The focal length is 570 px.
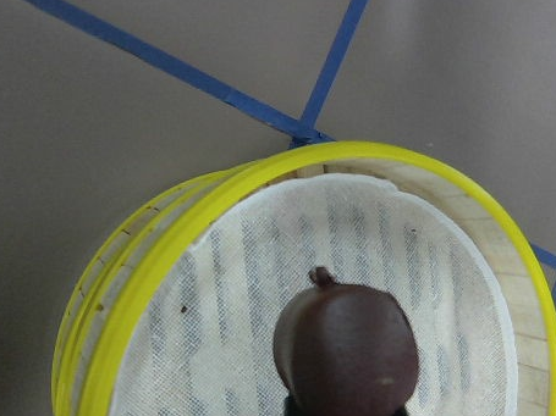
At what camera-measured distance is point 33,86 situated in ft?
0.951

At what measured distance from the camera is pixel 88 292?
0.836 ft

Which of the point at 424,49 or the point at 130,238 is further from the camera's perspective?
the point at 424,49

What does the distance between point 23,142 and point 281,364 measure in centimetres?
19.9

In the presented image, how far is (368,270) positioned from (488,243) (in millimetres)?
60

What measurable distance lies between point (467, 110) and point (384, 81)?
0.069m

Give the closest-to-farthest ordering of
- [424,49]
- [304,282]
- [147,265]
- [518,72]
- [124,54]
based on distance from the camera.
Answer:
[147,265]
[304,282]
[124,54]
[424,49]
[518,72]

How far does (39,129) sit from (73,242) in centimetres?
5.9

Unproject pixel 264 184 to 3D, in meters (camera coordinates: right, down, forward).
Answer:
(-0.005, -0.009, 0.227)

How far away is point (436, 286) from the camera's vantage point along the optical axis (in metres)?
0.276

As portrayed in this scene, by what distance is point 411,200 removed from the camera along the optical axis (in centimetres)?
26.3

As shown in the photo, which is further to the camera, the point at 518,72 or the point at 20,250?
the point at 518,72

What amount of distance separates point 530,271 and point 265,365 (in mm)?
129

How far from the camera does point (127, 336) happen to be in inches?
7.42

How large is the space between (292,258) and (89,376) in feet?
0.316

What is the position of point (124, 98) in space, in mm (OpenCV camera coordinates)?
(-82, -58, 306)

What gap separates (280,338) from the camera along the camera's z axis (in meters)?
0.160

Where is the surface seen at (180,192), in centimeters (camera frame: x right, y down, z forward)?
(-5.1, -0.8, 29.9)

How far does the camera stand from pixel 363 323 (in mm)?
144

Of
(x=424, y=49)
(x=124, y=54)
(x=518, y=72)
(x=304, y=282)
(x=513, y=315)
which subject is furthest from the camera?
(x=518, y=72)

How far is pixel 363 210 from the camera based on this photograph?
0.845 ft

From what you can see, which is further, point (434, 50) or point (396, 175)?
point (434, 50)

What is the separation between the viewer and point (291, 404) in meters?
0.149
